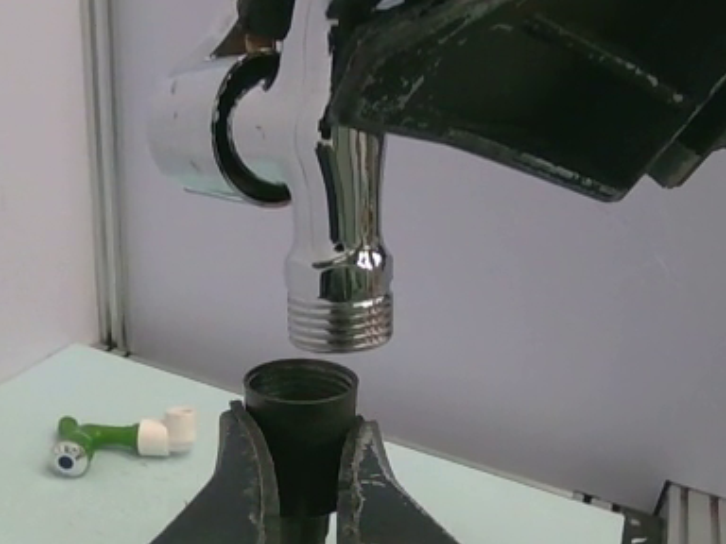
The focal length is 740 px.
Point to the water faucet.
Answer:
(352, 242)

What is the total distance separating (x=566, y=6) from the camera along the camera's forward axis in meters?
0.131

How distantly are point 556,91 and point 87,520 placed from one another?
0.636 meters

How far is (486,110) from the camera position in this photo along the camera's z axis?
0.447 ft

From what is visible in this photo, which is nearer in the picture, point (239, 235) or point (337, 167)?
point (337, 167)

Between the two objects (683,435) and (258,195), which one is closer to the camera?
(258,195)

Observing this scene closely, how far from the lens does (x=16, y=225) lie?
81.8 centimetres

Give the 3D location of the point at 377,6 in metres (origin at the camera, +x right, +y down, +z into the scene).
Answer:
(0.002, -0.041, 0.119)

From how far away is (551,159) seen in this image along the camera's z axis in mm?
156

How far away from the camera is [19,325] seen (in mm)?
852

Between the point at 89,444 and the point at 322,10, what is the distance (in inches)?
27.41

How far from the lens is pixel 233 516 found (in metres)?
0.092

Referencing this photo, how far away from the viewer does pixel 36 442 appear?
2.450ft

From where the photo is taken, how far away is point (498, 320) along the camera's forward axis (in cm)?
81.5

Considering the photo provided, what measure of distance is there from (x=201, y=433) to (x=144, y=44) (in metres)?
0.454

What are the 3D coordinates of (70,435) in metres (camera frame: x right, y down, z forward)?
(-0.296, 0.165, 0.720)

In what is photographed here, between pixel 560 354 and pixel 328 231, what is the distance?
0.713m
